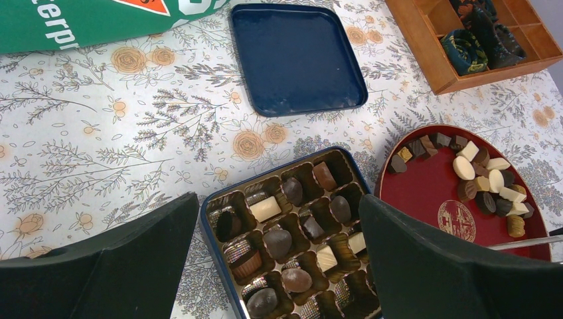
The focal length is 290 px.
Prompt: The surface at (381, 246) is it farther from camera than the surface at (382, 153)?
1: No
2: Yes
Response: 1

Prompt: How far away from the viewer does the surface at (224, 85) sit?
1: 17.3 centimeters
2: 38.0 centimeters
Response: 2

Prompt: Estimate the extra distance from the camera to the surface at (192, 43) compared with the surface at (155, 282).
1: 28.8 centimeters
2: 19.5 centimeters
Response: 1

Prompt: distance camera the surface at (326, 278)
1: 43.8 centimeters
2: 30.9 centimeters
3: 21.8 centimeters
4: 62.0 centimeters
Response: 2

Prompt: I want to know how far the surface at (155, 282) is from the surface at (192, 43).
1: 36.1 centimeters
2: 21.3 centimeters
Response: 1

